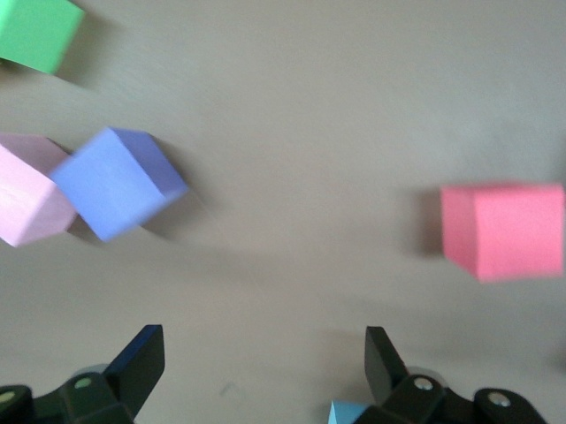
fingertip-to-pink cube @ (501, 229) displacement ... right 161 mm, then up 46 mm, then forward 77 mm
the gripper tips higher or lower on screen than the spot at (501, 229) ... lower
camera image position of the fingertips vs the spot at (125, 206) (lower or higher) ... lower
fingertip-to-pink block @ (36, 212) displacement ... left 177 mm, then up 57 mm, then forward 96 mm
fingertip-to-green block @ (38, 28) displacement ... left 178 mm, then up 195 mm, then forward 112 mm
